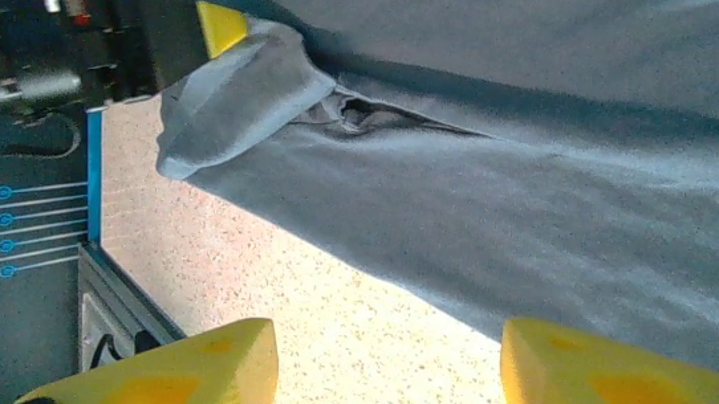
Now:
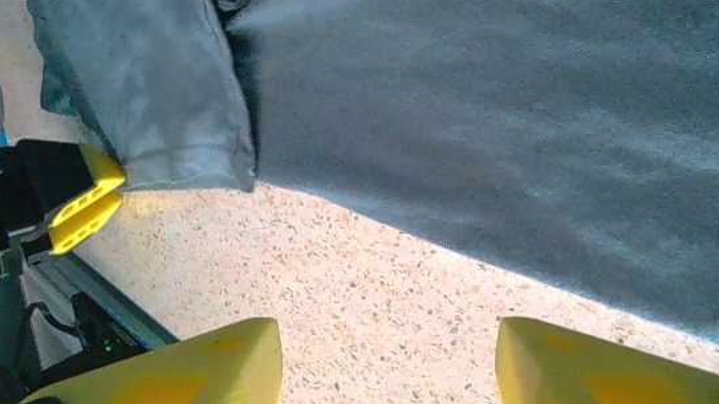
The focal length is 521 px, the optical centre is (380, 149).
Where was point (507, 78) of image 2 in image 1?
[579, 231]
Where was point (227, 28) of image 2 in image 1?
[346, 143]
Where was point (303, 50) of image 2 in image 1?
[411, 175]
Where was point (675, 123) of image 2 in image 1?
[705, 289]
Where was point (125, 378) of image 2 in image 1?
on the gripper
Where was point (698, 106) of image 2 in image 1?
out of view
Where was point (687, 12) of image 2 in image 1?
out of view
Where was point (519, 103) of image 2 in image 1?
[586, 251]
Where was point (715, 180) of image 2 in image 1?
out of view
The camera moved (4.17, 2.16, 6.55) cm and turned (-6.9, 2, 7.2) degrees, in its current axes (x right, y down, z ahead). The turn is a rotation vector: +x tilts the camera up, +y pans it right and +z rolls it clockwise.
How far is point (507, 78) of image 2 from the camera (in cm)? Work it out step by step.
Match in image 1: (579, 231)
Lens distortion: small
With the camera's turn undone = (579, 231) rotated by (6.9, -2, -7.2) degrees = (561, 143)
Disparity in y = 143 − 78 = 65 px
Pixels from centre = 143 − 149 = -6 px
Depth = (focal length × move down − pixels from centre × move ahead) ÷ disparity = (521 × 2.16 − (-6) × 6.55) ÷ 65 = (1125.36 − (-39.3)) ÷ 65 = 1164.66 ÷ 65 = 17.9 cm
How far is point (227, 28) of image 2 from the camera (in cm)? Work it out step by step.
Match in image 1: (346, 143)
Lens distortion: small
With the camera's turn undone = (346, 143) rotated by (6.9, -2, -7.2) degrees = (323, 85)
Disparity in x = 323 − 227 = 96 px
Pixels from centre = 323 − 380 = -57 px
Depth = (focal length × move right − pixels from centre × move ahead) ÷ disparity = (521 × 4.17 − (-57) × 6.55) ÷ 96 = (2172.57 − (-373.35)) ÷ 96 = 2545.92 ÷ 96 = 26.5 cm
